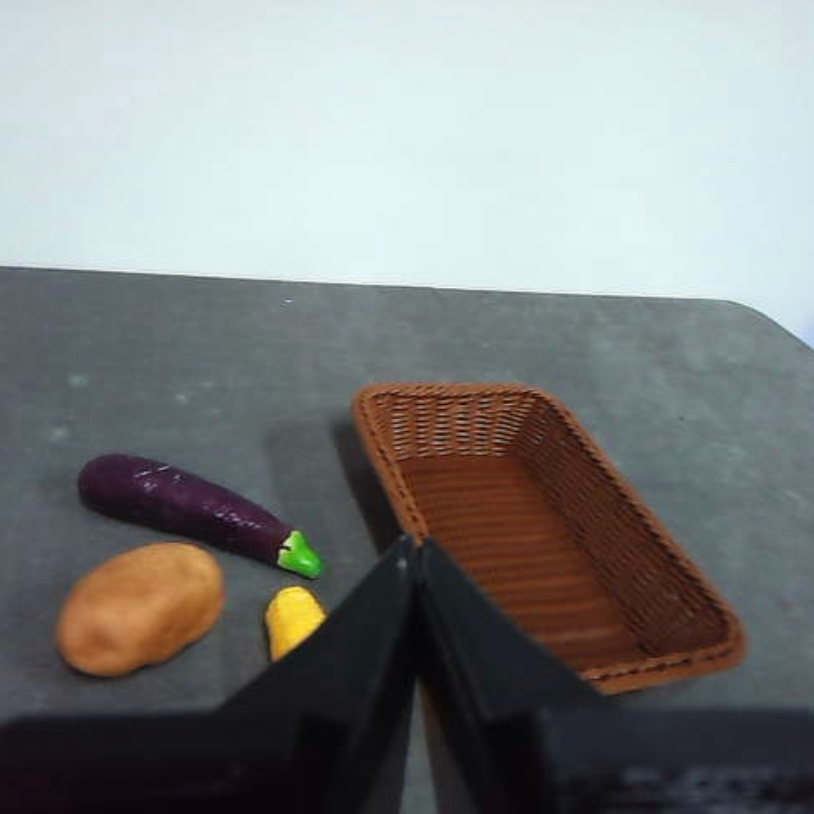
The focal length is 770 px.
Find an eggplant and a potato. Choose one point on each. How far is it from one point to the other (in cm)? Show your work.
Eggplant: at (158, 496), depth ≈ 49.9 cm
Potato: at (155, 597), depth ≈ 40.5 cm
Difference in the image plane ≈ 5.2 cm
Depth difference = 49.9 - 40.5 = 9.4 cm
Total distance = sqrt(difference in the image plane^2 + depth difference^2) = sqrt(5.2^2 + 9.4^2) = 10.7 cm
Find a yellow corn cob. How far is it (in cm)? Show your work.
Position in the image: (294, 614)
Edge pixels: (268, 635), (313, 596)
Apparent size = sqrt((313 - 268)^2 + (635 - 596)^2) = 60 px
Actual size ≈ 3.4 cm
Distance from the camera = focal length * actual size / apparent size = 770 * 3.4 / 60 = 43.6 cm
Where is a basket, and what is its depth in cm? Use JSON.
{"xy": [490, 470], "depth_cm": 65.9}
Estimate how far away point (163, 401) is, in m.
0.639
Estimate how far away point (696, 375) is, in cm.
93.3
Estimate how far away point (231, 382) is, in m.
0.687
